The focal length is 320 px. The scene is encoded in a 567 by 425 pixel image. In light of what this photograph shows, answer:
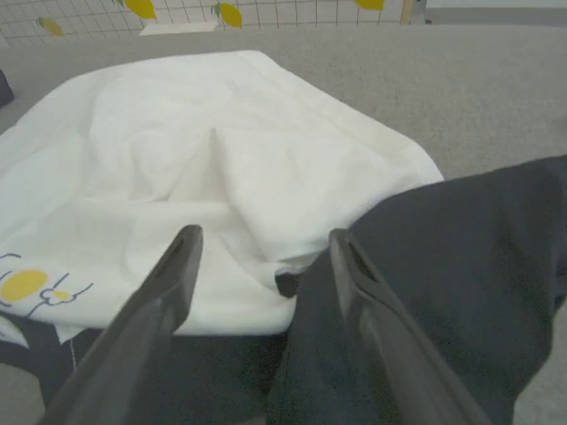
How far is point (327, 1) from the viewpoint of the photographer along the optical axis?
2.531ft

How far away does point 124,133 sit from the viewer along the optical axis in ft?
0.752

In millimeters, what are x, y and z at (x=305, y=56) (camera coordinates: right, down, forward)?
(21, -151, 308)

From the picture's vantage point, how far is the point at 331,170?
185 mm

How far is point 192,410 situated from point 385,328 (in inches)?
4.58

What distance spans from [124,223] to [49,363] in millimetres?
86

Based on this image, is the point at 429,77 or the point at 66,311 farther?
the point at 429,77

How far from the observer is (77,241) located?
18.1 centimetres

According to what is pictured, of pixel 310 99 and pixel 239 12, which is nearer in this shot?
pixel 310 99

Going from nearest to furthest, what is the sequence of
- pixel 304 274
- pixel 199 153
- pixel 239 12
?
pixel 304 274 → pixel 199 153 → pixel 239 12

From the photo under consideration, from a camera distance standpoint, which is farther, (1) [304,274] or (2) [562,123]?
(2) [562,123]

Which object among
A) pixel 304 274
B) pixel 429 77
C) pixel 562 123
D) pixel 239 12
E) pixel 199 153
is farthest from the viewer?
pixel 239 12

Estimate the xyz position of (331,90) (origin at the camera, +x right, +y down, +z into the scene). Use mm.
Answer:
(39, -101, 268)

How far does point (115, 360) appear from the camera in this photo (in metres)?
0.060

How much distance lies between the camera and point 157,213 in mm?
181

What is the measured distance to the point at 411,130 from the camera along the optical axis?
23.2 cm

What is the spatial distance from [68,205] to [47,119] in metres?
0.128

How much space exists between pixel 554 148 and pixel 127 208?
0.272m

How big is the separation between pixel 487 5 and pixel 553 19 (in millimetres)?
181

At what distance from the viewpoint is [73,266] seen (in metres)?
0.174

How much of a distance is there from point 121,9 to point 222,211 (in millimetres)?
998

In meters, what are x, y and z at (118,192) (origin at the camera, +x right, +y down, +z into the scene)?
(-0.113, -0.014, 0.209)

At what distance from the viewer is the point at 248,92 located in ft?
0.855
